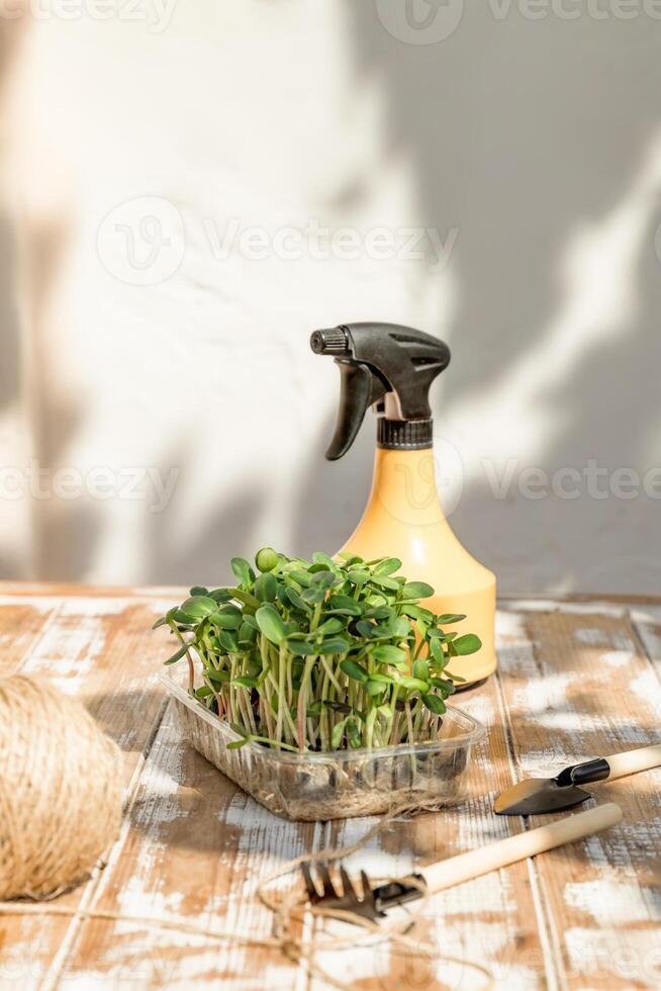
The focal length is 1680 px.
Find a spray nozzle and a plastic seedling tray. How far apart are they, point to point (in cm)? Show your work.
Spray nozzle: at (380, 376), depth ≈ 113.1 cm
Plastic seedling tray: at (335, 767), depth ≈ 92.3 cm
Offset across the image ≈ 23.1 cm
Depth offset = 113.1 - 92.3 = 20.8 cm
Distance = √(offset across the image² + depth offset²) = √(23.1² + 20.8²) = 31.1 cm
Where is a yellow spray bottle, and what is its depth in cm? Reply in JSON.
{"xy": [407, 472], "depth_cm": 116.5}
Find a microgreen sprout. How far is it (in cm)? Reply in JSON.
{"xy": [320, 653], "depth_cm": 91.2}
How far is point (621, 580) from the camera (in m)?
1.54
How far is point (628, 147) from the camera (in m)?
1.44
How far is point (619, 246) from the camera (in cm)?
146.0
